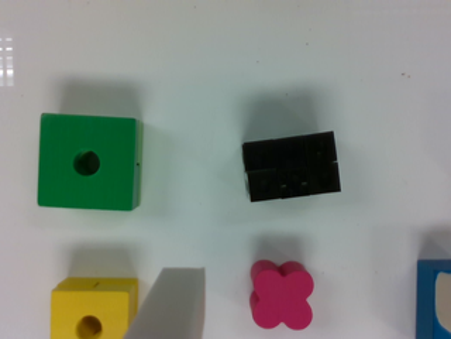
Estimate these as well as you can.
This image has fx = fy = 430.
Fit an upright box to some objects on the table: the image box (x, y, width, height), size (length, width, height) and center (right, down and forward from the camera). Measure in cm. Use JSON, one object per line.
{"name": "pink flower-shaped block", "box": [251, 260, 63, 71], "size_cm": [4.2, 4.0, 2.5], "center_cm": [3.7, 8.4, 30.0]}
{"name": "green cube block", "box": [38, 113, 104, 97], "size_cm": [6.2, 5.9, 2.9], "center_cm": [-8.8, -0.5, 29.3]}

